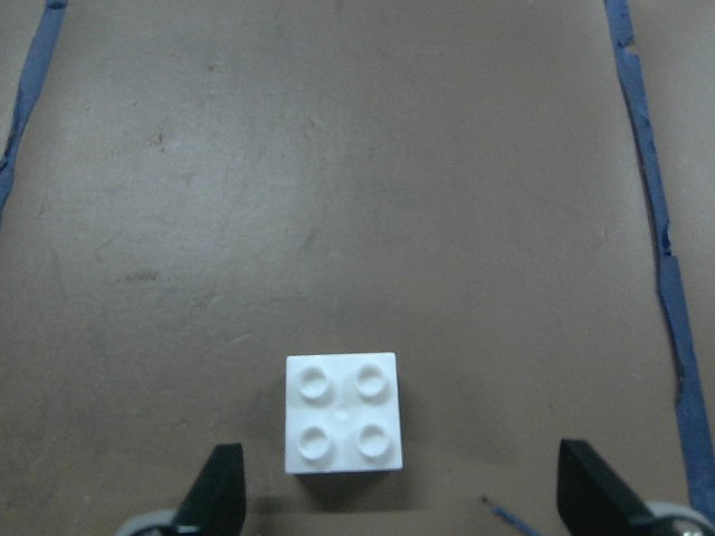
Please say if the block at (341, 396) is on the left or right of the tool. left
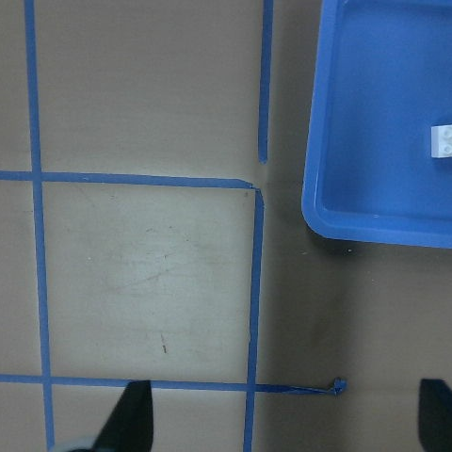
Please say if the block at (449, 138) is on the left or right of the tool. right
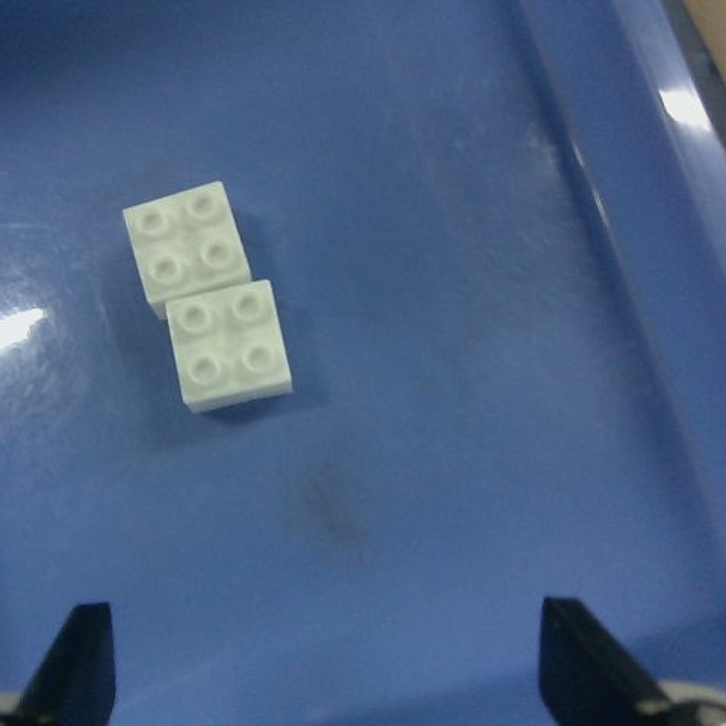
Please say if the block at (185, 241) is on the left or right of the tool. left
